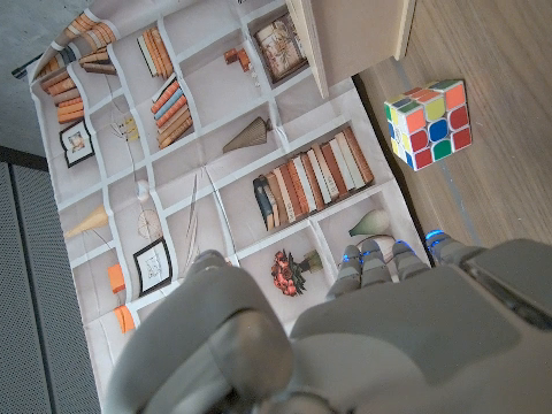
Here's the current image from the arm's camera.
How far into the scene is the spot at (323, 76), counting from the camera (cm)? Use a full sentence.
The camera sees the spot at (323, 76) at a depth of 29.1 cm.
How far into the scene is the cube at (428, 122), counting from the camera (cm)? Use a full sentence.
The camera sees the cube at (428, 122) at a depth of 22.0 cm.
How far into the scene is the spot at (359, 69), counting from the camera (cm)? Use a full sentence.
The camera sees the spot at (359, 69) at a depth of 31.0 cm.
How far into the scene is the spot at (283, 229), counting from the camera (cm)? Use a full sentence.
The camera sees the spot at (283, 229) at a depth of 55.9 cm.
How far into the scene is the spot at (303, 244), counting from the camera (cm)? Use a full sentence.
The camera sees the spot at (303, 244) at a depth of 54.9 cm.
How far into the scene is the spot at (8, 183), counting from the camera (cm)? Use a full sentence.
The camera sees the spot at (8, 183) at a depth of 135.6 cm.
